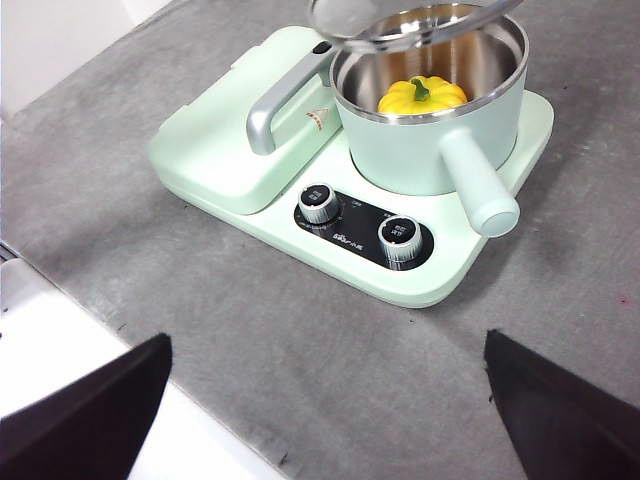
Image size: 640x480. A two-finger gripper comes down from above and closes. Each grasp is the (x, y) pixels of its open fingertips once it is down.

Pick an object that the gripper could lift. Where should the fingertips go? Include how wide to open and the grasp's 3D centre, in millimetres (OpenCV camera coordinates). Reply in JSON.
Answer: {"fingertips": [[311, 180], [330, 237]], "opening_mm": 75, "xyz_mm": [-7, -28, 405]}

